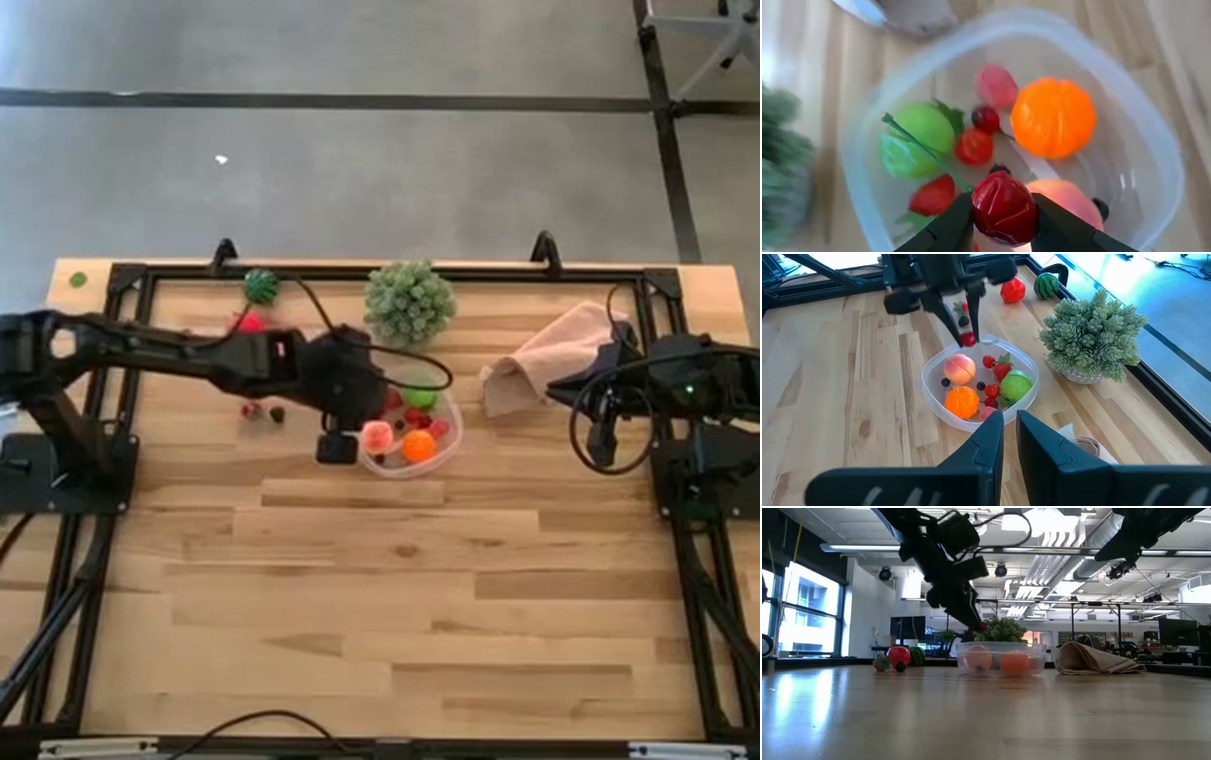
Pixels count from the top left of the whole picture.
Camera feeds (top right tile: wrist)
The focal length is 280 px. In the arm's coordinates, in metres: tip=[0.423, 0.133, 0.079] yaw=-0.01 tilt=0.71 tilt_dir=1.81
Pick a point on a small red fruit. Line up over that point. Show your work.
Small red fruit: pixel (1004, 209)
Spot straight below the gripper: (1006, 208)
Error right in the image ≈ 0.002 m
Error up in the image ≈ -0.004 m
Image right, in the arm's axes = (cos(yaw), sin(yaw)) = (cos(-0.01), sin(-0.01)) = (1.000, -0.010)
Image up, in the arm's axes = (-sin(yaw), cos(yaw)) = (0.010, 1.000)
Move = error right · image right + error up · image up = 0.002 · (1.000, -0.010) + (-0.004) · (0.010, 1.000) = (0.002, -0.004) m
Target = tip + move = (0.423, 0.133) + (0.002, -0.004) = (0.425, 0.129) m
Distance to move = √(0.002² + (-0.004)²) = 0.004 m
Already lined up (within 0.02 m)? 0.004 < 0.02, so yes
